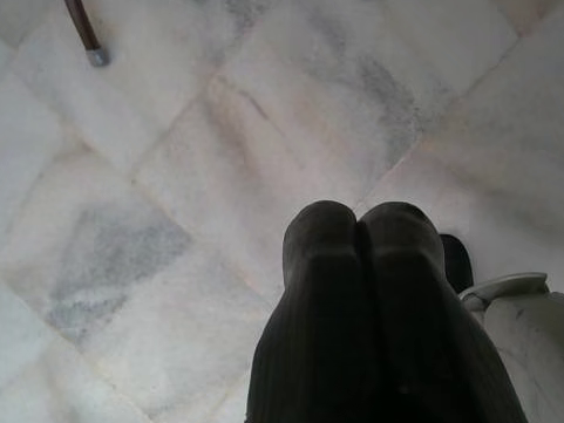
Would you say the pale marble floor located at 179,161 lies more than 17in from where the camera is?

yes

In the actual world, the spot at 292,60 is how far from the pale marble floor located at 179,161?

8.2in

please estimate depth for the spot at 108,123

27.6in

